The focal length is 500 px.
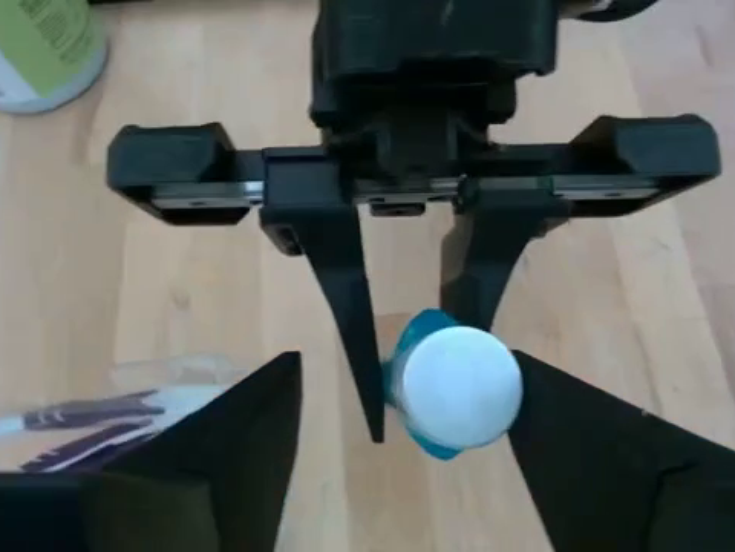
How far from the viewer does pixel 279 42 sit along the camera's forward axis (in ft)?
1.226

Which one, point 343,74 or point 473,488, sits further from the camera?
point 473,488

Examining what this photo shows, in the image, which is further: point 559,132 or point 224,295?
point 559,132

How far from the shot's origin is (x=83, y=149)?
34.2cm

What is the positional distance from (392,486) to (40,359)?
0.738 feet

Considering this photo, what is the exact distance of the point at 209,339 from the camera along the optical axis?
0.984 feet

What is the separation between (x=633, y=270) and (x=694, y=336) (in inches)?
2.04

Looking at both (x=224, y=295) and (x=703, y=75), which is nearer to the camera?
(x=224, y=295)

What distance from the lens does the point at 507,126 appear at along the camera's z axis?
13.81 inches

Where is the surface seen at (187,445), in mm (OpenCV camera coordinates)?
(-23, 22, 63)

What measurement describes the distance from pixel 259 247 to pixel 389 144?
196mm

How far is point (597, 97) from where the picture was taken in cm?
36.0

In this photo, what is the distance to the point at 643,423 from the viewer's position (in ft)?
0.232

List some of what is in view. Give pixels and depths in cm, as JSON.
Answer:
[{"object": "white cap", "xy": [458, 384], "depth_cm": 9.1}]

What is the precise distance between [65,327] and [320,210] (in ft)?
0.792

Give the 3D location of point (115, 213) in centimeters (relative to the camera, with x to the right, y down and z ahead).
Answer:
(-17.0, -4.2, 32.6)

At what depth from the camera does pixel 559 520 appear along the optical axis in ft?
0.266

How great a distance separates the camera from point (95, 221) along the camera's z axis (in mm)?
325
